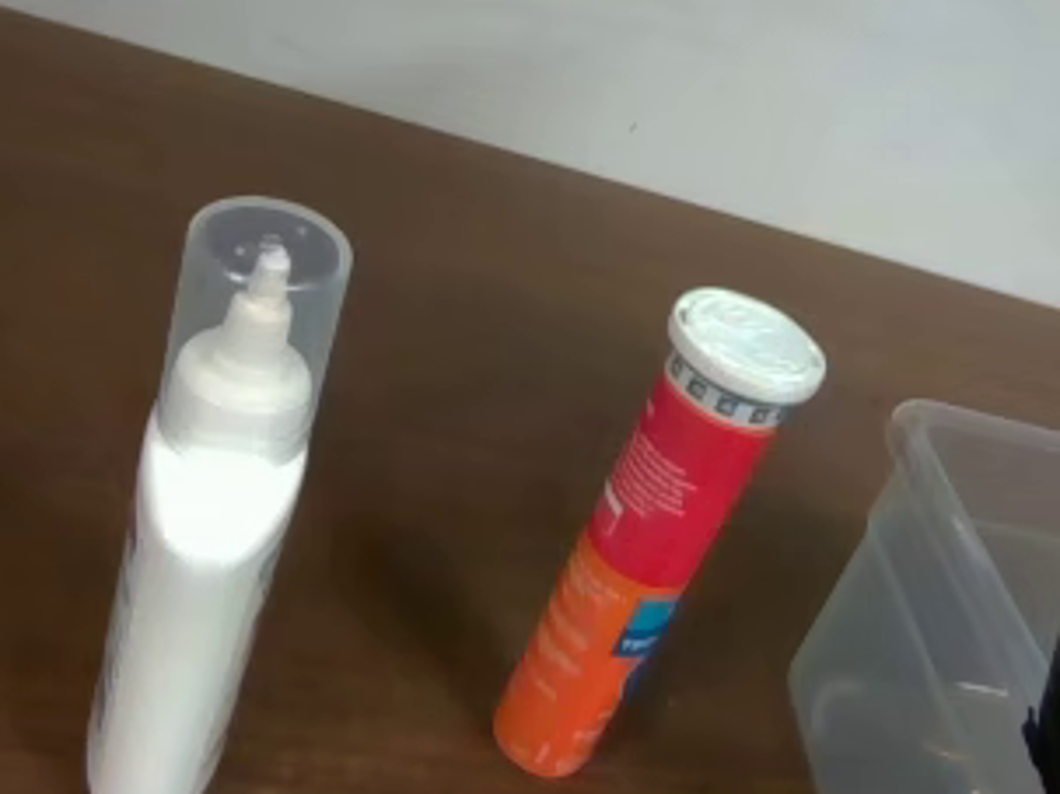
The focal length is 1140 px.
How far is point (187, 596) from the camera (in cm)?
20.7
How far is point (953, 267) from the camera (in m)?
0.687
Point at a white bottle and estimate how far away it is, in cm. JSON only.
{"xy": [271, 253], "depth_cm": 20.1}
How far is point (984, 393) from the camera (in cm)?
56.7
